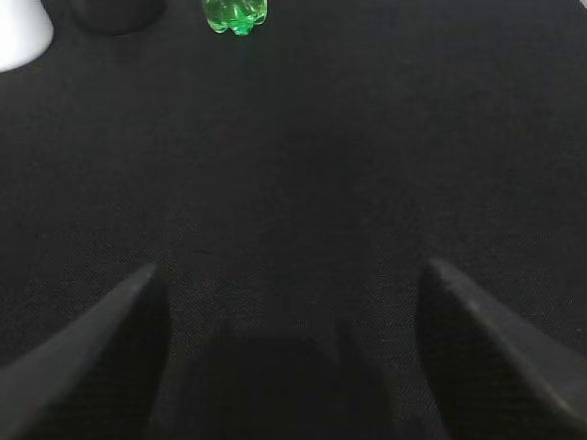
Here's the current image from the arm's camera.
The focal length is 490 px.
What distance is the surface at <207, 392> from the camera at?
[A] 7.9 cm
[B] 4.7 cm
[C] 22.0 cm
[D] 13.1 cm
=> C
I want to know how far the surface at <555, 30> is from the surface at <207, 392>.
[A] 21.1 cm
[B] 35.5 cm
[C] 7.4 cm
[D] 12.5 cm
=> B
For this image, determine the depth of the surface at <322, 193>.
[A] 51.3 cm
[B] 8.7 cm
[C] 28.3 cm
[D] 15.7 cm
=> C
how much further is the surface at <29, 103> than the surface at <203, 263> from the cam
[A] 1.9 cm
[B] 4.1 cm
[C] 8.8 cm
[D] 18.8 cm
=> C
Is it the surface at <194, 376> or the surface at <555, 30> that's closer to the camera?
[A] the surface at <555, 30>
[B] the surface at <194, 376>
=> B
